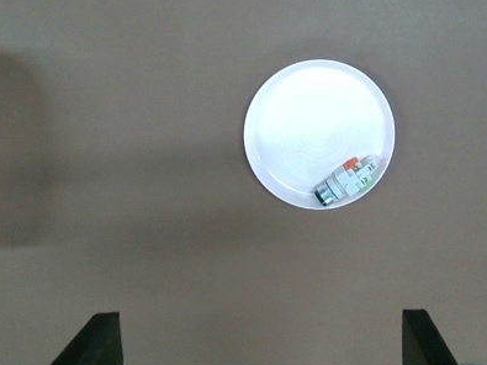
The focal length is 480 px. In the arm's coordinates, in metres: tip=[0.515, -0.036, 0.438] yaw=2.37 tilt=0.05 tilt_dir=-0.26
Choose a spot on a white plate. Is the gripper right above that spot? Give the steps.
White plate: at (303, 126)
Where the gripper would land: (295, 145)
Gap right in the image ≈ 0.011 m
Gap up in the image ≈ 0.023 m
Image right, in the arm's axes = (cos(yaw), sin(yaw)) = (cos(2.37), sin(2.37)) = (-0.717, 0.697)
Image up, in the arm's axes = (-sin(yaw), cos(yaw)) = (-0.697, -0.717)
Move = gap right × image right + gap up × image up = 0.011 × (-0.717, 0.697) + 0.023 × (-0.697, -0.717) = (-0.024, -0.009) m
Goal = tip + move = (0.515, -0.036) + (-0.024, -0.009) = (0.491, -0.045) m
Length of the move = √((-0.024)² + (-0.009)²) = 0.026 m
Lined up (within 0.02 m)? 0.026 ≥ 0.02, so no
